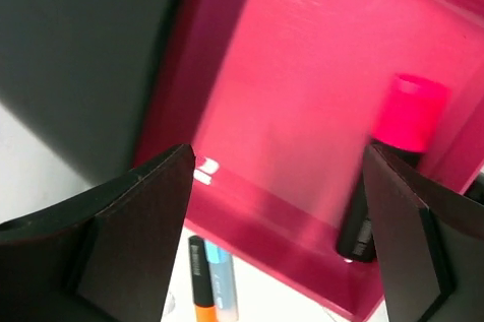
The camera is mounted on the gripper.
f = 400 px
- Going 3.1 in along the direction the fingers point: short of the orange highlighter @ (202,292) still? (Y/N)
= N
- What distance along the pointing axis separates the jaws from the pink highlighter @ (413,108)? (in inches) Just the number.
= 1.3
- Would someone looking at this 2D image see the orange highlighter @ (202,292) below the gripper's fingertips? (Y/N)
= Y
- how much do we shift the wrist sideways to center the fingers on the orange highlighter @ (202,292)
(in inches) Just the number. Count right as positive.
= -3.5
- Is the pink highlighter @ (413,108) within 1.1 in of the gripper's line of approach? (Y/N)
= N
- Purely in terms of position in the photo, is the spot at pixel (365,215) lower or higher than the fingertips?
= lower
